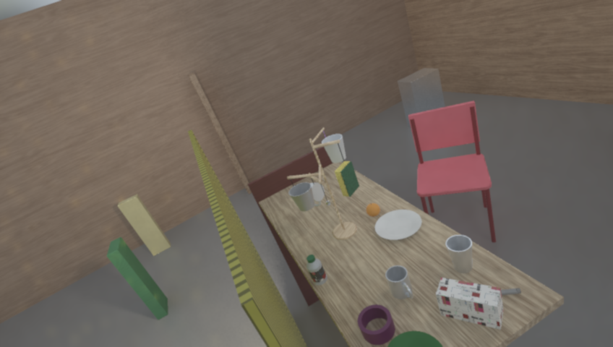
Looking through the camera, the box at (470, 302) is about 0.88 metres away.
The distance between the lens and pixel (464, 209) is 2.63 metres.
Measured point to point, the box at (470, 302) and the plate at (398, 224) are 0.50 metres apart.
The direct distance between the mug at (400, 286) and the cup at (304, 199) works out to 0.44 metres.
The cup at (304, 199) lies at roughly 1.24 metres from the camera.
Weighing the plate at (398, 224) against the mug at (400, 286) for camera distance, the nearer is the mug.
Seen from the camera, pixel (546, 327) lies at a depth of 1.70 metres.
